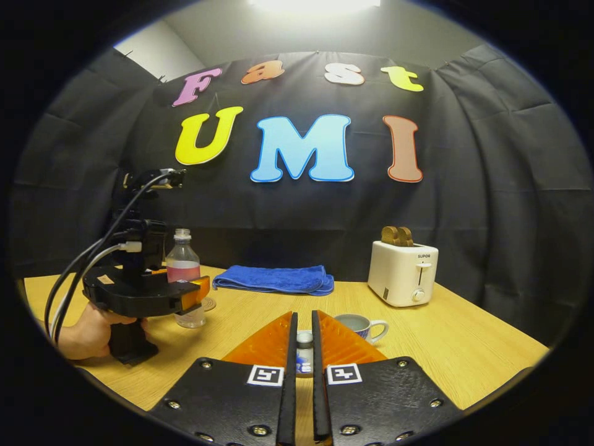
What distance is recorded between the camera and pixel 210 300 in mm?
416

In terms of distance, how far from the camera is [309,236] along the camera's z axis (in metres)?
0.643

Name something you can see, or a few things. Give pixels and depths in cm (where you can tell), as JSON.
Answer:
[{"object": "folded blue towel", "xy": [277, 280], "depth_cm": 53.6}, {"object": "small teapot lid", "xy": [305, 337]}, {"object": "white toaster", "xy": [403, 272], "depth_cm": 37.8}, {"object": "wooden table", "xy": [462, 347]}, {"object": "bottle", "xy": [183, 266], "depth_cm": 26.4}, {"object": "lidless white teapot", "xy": [360, 326], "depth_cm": 23.3}]

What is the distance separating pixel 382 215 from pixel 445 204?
0.274 meters

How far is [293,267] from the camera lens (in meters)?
0.658

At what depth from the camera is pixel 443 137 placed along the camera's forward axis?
0.587 meters

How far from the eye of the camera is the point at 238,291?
1.658ft

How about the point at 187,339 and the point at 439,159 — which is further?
the point at 439,159

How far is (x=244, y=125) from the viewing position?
2.230 ft

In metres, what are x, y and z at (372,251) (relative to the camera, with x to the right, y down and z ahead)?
(0.230, 0.096, 0.562)

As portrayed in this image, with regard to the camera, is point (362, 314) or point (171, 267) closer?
point (171, 267)

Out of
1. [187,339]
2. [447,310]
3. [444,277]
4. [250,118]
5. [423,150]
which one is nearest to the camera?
[187,339]

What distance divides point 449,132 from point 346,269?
784mm

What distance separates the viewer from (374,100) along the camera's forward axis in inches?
24.83

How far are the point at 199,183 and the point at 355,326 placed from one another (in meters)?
0.735

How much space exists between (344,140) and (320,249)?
44.2 centimetres

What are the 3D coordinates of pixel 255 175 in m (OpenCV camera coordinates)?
(-0.145, -0.187, 0.658)

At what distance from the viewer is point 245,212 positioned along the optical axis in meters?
0.668
